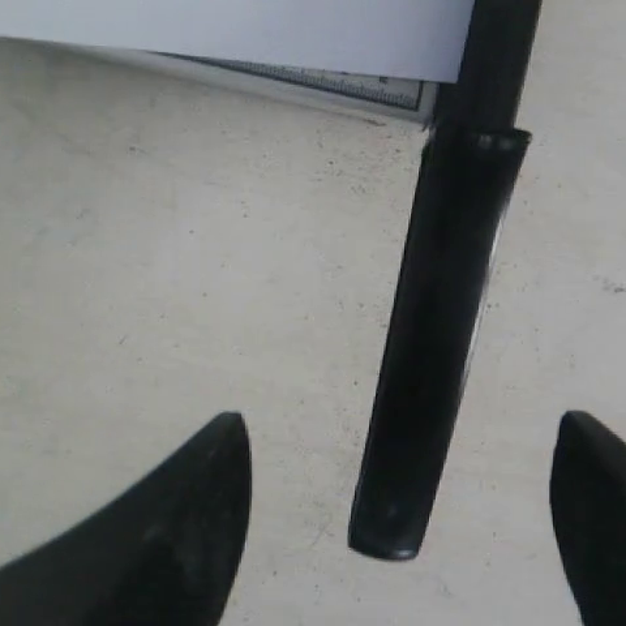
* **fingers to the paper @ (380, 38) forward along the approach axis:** 7.0 cm.
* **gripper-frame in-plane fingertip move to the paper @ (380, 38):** Left 0.5 cm, then up 7.3 cm.
